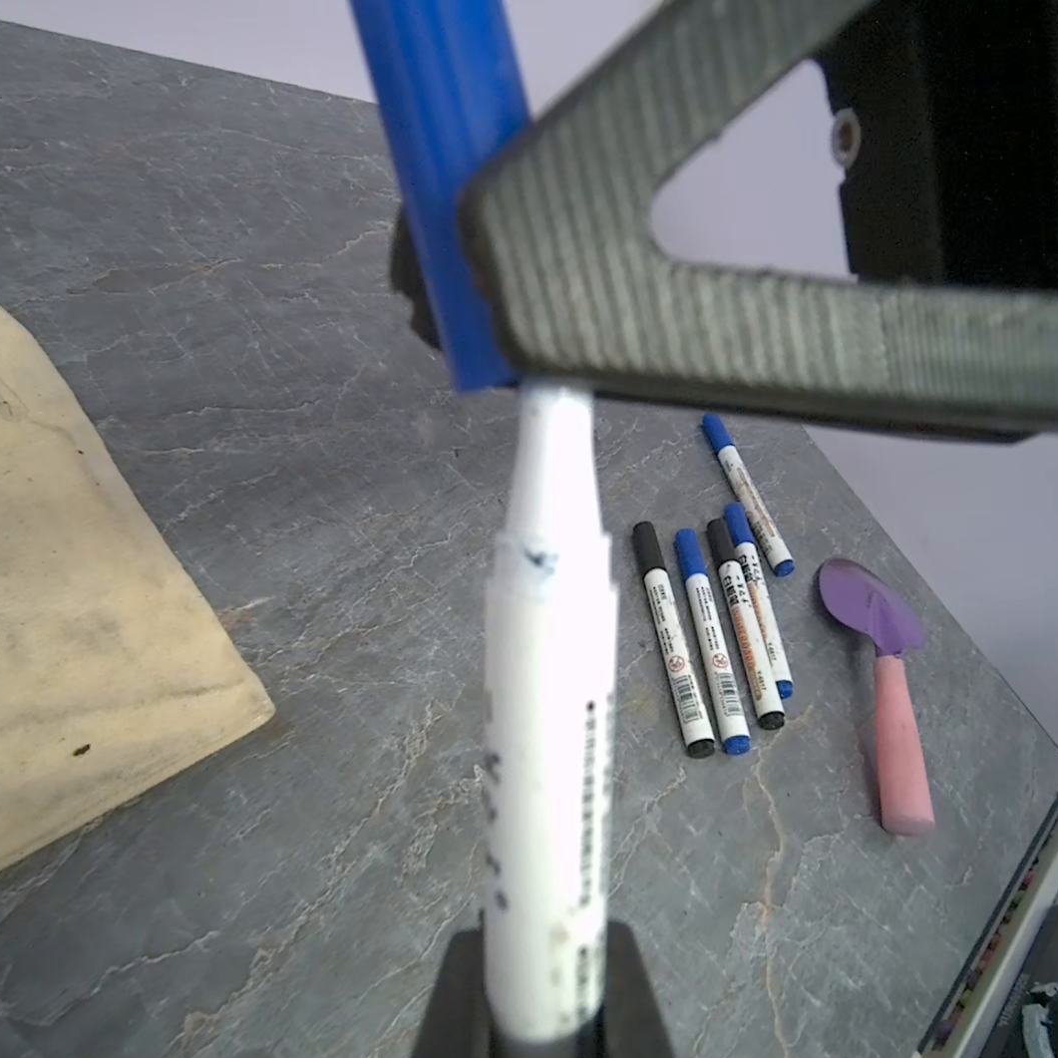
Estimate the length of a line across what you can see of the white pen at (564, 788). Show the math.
Physical span ≈ 1.2 cm
Edges: (484, 787), (609, 789)
Span in the image = √((609 − 484)² + (789 − 787)²) = 125 px
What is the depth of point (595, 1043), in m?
0.068
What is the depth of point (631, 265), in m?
0.055
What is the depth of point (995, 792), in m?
0.444
